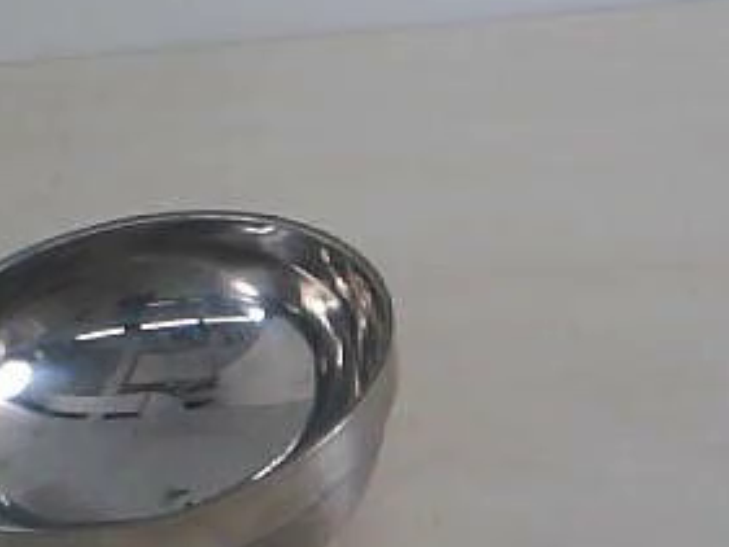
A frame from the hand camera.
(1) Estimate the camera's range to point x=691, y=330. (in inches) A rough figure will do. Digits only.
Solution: 17
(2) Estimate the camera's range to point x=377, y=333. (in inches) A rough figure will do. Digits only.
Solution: 13
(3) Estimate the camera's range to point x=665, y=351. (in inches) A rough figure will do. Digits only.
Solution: 17
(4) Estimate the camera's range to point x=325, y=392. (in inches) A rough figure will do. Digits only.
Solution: 13
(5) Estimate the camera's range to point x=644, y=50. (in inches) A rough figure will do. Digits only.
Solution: 24
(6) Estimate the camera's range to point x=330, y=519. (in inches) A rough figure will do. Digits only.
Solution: 13
